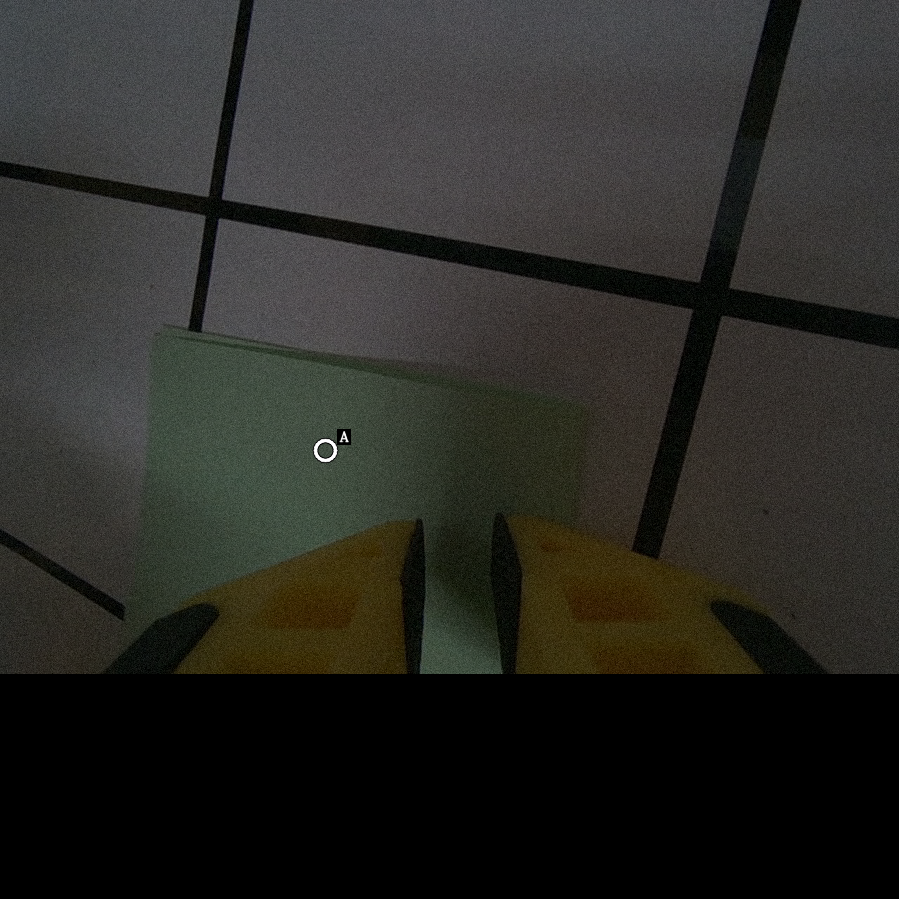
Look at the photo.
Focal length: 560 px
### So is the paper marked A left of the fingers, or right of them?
The paper marked A? left.

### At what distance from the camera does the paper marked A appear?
108 mm.

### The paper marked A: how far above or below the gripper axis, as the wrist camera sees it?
Jog 5 mm up.

